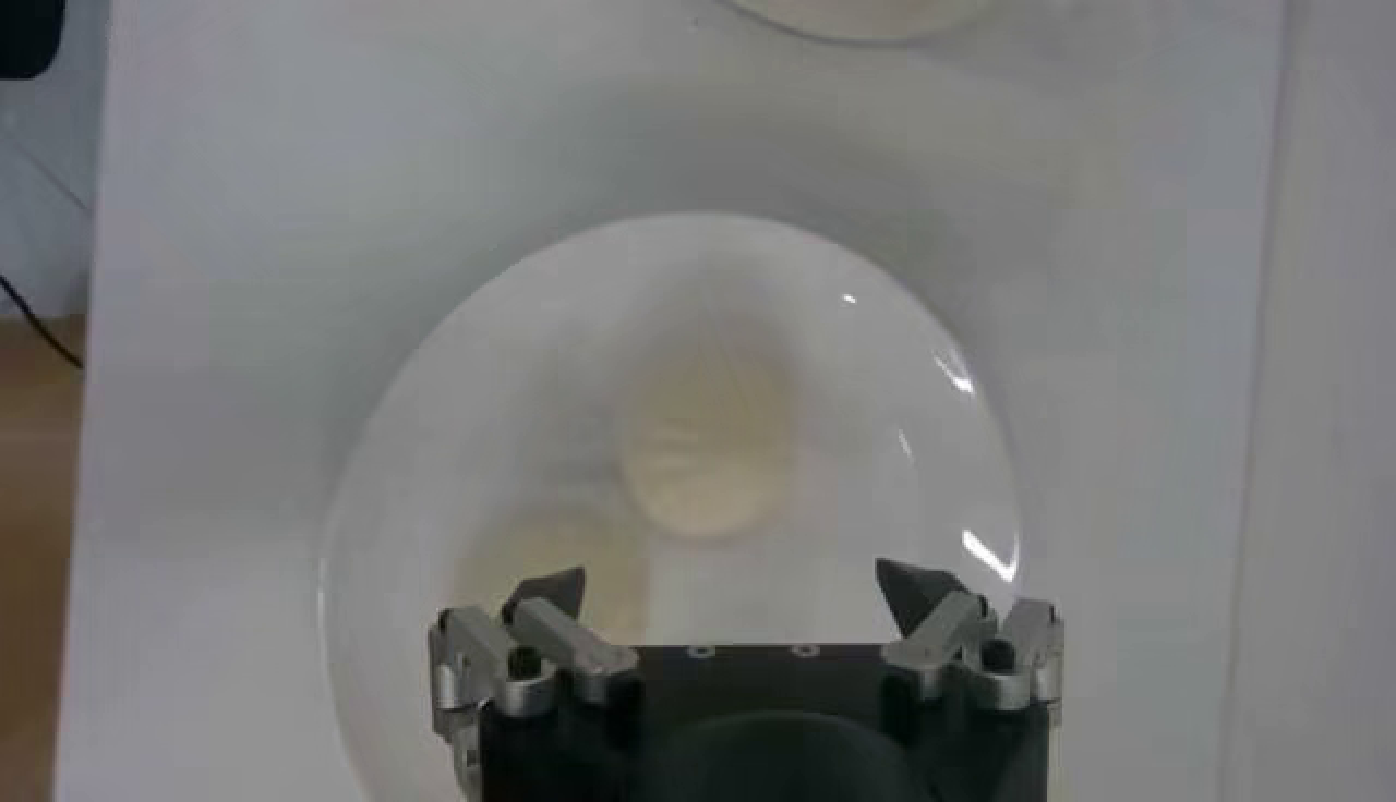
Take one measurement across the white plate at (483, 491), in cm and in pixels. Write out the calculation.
Real size: about 28.7 cm
Opposite edges: (326, 583), (960, 360)
Apparent size = sqrt((960 - 326)^2 + (583 - 360)^2) = 672 px
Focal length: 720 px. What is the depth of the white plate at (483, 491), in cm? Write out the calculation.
Distance = focal length * real size / apparent size = 720 * 28.7 / 672 = 30.8 cm
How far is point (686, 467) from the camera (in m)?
0.316
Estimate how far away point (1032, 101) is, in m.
0.369
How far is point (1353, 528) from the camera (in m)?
0.447
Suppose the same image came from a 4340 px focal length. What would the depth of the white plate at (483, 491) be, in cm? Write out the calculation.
Distance = focal length * real size / apparent size = 4340 * 28.7 / 672 = 185.4 cm
